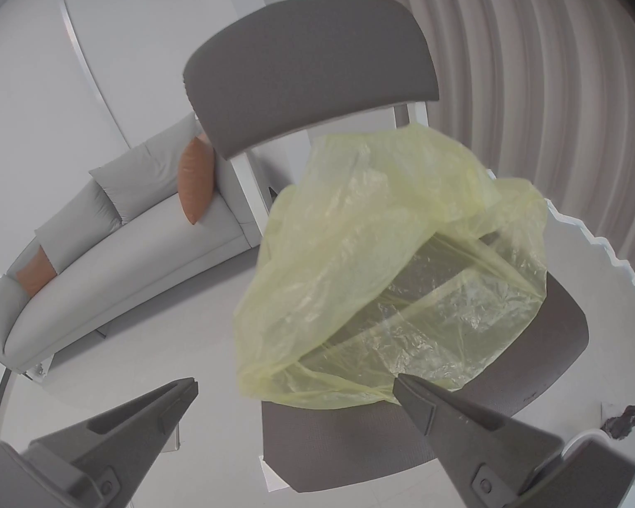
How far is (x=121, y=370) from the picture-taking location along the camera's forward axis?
74.1 cm

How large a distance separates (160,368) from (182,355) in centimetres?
13.2

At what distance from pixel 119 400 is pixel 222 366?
60.4 centimetres

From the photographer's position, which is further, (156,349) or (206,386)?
(156,349)

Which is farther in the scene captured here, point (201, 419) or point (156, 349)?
point (156, 349)

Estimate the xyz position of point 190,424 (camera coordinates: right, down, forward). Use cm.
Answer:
(-43.1, 59.5, 53.1)

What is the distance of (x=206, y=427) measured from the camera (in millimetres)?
520

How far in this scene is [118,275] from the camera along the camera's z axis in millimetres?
746

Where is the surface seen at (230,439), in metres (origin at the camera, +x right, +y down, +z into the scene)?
(-0.256, 0.577, 0.488)

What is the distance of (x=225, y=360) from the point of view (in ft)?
2.40

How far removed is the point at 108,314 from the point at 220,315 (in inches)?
27.35

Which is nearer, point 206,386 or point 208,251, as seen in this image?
point 206,386

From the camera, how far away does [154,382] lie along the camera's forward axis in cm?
67.7

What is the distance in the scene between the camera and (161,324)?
961mm

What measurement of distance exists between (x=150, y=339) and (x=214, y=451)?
2.448ft

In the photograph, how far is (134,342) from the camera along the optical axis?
0.89 meters

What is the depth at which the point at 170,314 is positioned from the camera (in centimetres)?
101.7

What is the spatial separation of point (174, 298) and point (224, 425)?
886 mm

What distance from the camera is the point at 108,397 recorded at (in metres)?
0.61

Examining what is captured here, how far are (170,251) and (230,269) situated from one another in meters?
0.34

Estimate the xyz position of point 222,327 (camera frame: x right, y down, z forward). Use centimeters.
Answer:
(-42.5, 33.2, 87.1)
